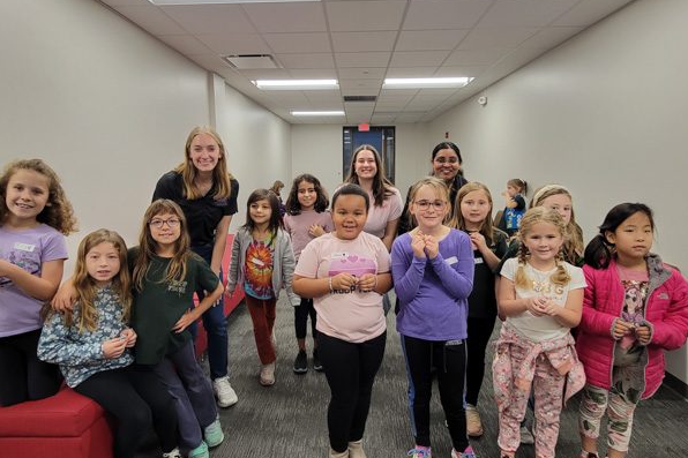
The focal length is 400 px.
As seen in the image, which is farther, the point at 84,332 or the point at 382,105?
the point at 382,105

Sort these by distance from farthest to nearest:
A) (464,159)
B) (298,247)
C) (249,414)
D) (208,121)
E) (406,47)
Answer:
(464,159)
(208,121)
(406,47)
(298,247)
(249,414)

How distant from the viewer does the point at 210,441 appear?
212 centimetres

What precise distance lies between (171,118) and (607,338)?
4.33 metres

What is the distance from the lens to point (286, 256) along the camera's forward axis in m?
2.72

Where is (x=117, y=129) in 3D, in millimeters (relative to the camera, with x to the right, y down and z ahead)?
(-1909, -829, 3359)

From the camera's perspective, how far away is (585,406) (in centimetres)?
189

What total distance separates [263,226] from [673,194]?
110 inches

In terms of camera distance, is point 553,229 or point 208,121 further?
point 208,121

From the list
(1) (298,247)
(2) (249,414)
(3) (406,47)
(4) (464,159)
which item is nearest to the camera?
(2) (249,414)

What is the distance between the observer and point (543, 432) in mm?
1843

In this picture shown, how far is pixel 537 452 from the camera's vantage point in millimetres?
1870

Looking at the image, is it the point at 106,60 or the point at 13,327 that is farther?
the point at 106,60

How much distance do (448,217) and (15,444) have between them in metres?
2.25

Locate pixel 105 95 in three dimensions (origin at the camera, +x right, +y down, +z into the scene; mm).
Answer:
(-1909, -1066, 3204)

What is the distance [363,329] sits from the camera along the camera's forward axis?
1689 mm

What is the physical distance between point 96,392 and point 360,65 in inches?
183

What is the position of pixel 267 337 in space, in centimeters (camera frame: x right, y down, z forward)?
(-54, 77, 279)

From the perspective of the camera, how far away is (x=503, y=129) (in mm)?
6187

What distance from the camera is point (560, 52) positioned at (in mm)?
4423

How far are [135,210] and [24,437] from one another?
7.98 feet

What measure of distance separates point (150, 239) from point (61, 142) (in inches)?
54.3

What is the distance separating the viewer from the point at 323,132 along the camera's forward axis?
1172cm
